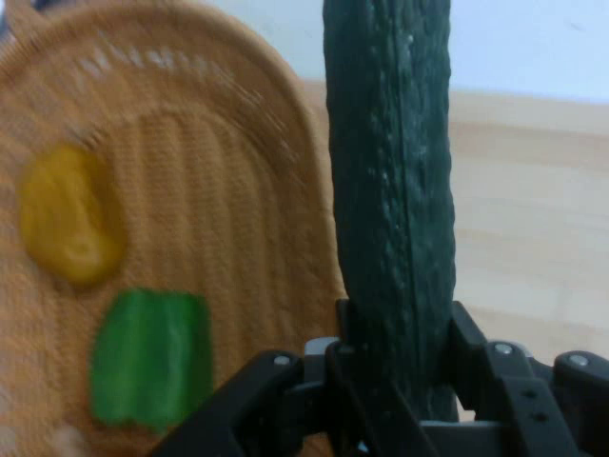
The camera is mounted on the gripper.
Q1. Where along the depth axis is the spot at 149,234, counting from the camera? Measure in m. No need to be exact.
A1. 0.37 metres

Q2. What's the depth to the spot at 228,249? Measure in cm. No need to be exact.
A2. 36 centimetres

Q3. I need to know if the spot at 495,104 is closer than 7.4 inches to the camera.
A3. no

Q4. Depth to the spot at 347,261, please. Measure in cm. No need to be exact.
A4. 15 centimetres

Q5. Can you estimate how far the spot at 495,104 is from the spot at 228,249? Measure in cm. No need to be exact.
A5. 20 centimetres

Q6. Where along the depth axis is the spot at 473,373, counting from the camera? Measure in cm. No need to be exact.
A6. 14 centimetres

